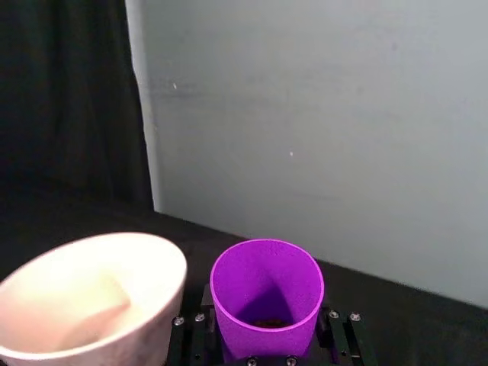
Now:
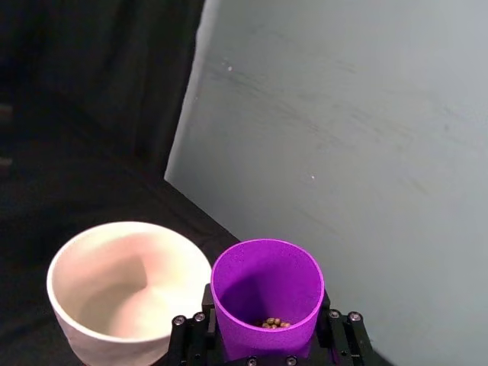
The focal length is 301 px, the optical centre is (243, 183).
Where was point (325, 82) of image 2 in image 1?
[265, 58]
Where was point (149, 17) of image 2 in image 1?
[80, 67]
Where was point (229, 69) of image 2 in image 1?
[174, 86]
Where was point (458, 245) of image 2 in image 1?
[459, 158]
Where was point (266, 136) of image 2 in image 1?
[232, 133]
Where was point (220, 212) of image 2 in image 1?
[220, 228]
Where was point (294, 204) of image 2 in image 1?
[286, 188]
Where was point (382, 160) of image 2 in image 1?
[349, 107]
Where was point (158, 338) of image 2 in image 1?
[123, 335]
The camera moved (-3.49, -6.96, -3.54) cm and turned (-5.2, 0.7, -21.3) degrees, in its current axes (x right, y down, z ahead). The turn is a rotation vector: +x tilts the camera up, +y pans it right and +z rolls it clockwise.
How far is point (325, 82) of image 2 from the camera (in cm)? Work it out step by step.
Match in image 1: (265, 58)
Lens distortion: small
Corrected for the turn = (265, 58) rotated by (5.2, -0.7, 21.3) degrees = (313, 42)
Disparity in y = 42 - 82 = -40 px
Pixels from centre = 42 - 183 = -141 px
Depth = (focal length * move down - pixels from centre * move ahead) / disparity = (301 * (-6.96) - (-141) * (-3.54)) / (-40) = (-2094.96 - 499.14) / (-40) = -2594.1 / (-40) = 64.9 cm
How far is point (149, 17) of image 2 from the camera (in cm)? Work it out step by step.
Match in image 1: (80, 67)
Lens distortion: small
Corrected for the turn = (80, 67) rotated by (5.2, -0.7, 21.3) degrees = (129, -22)
Disparity in y = -22 - 17 = -39 px
Pixels from centre = -22 - 183 = -205 px
Depth = (focal length * move down - pixels from centre * move ahead) / disparity = (301 * (-6.96) - (-205) * (-3.54)) / (-39) = (-2094.96 - 725.7) / (-39) = -2820.66 / (-39) = 72.3 cm
